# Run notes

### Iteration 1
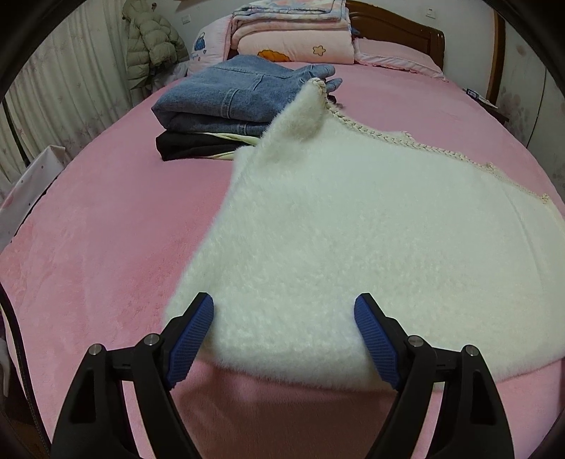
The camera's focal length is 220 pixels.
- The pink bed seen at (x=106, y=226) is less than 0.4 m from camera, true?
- yep
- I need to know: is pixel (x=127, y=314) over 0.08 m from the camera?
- yep
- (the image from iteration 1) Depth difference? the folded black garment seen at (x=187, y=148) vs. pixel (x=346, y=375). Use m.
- approx. 0.182 m
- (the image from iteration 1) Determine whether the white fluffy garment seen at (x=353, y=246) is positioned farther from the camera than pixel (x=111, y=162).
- nope

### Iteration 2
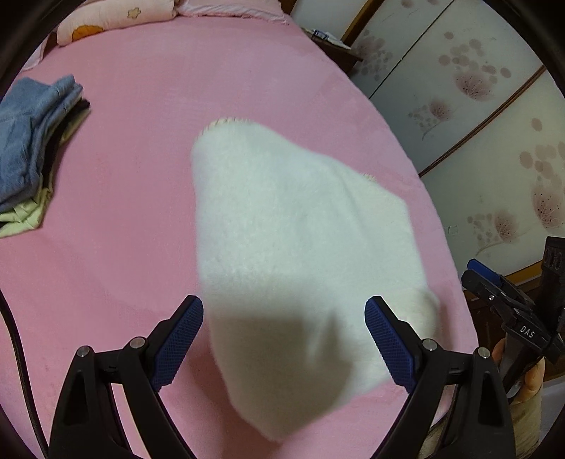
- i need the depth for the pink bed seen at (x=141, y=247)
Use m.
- approx. 0.192 m
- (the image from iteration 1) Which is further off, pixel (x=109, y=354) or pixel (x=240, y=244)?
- pixel (x=240, y=244)
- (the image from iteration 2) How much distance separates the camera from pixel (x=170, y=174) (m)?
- approx. 0.238 m
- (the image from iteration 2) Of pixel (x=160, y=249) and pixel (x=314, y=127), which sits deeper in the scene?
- pixel (x=314, y=127)
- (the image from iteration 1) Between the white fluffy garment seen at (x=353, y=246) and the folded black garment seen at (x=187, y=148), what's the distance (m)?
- approx. 0.282 m
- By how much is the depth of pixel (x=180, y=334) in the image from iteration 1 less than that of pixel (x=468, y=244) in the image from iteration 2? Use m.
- 0.717 m
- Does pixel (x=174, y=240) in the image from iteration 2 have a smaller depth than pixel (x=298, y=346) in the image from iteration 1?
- nope
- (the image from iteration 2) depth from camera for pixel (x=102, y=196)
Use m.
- approx. 0.194 m
